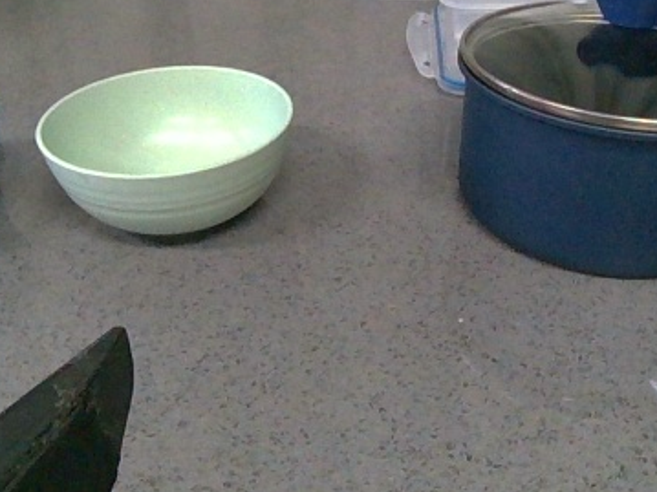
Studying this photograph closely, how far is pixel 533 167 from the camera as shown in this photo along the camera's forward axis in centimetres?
34.2

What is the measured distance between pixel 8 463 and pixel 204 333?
260mm

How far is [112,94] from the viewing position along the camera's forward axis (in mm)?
428

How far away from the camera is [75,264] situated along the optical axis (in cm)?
38.0

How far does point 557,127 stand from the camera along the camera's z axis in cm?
32.1

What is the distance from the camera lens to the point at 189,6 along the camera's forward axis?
0.748 meters

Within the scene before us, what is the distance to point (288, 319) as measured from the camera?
340 mm

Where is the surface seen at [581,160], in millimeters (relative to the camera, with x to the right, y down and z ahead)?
(114, -39, 323)

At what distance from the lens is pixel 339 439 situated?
0.282 meters

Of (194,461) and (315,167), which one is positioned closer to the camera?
(194,461)

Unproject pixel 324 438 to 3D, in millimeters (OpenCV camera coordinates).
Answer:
(-1, 72, 283)

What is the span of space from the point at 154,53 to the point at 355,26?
19.0cm

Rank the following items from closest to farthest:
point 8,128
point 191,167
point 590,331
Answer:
point 590,331, point 191,167, point 8,128

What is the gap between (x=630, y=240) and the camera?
0.341 meters

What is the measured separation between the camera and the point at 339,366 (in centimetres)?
31.3

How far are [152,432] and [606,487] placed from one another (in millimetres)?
168

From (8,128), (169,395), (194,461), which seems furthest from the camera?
(8,128)

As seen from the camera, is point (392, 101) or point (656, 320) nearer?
point (656, 320)

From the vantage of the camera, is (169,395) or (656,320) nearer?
(169,395)

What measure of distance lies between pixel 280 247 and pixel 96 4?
501 mm

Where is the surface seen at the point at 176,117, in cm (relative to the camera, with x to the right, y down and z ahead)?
(-9.4, -8.0, 45.1)

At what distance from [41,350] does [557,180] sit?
0.803 feet

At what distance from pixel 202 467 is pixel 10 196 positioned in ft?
0.793
